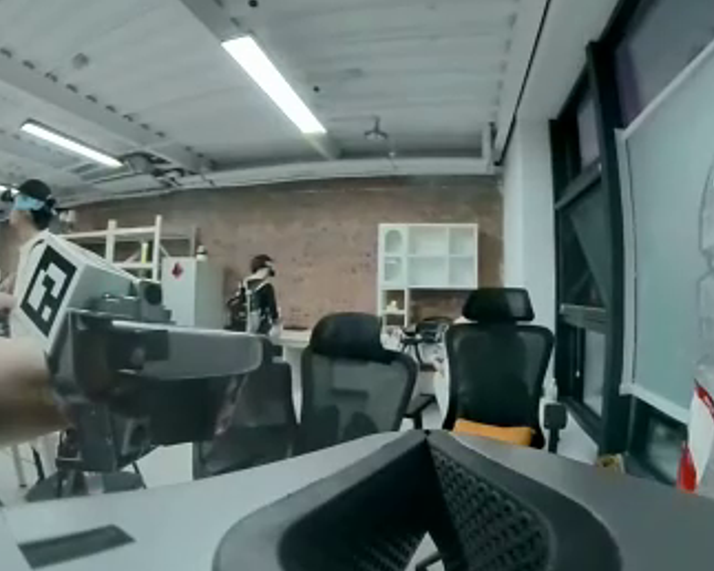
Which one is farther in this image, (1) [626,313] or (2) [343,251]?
(2) [343,251]

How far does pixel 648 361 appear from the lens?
104.4 centimetres

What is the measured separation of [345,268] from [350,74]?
1.951 meters

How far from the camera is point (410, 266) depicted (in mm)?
3284

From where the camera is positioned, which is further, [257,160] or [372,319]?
[257,160]

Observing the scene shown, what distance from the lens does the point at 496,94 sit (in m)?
2.324

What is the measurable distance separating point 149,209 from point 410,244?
146.86 inches

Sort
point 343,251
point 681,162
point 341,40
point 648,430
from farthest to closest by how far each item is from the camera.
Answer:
point 343,251 → point 341,40 → point 648,430 → point 681,162

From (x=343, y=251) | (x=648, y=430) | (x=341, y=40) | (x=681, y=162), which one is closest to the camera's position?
(x=681, y=162)

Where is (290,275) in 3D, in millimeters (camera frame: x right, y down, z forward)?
(-749, -109, 3821)

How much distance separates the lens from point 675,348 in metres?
0.863

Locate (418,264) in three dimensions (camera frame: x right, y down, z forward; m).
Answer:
(0.607, -0.207, 3.259)

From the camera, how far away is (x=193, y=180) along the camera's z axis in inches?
156.51

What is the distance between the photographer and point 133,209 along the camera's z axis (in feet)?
14.991

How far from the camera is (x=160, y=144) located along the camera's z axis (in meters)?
3.403

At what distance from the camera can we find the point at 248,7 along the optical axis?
1672mm

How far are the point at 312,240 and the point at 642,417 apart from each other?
11.088 feet

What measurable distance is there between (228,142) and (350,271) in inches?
78.01

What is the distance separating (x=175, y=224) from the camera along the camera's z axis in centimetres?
431.9

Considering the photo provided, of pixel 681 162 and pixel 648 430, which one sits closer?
pixel 681 162

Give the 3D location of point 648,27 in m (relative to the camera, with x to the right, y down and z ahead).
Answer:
(1.154, -1.098, 0.809)

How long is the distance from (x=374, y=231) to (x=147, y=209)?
10.974 feet

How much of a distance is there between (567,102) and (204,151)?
3865 millimetres
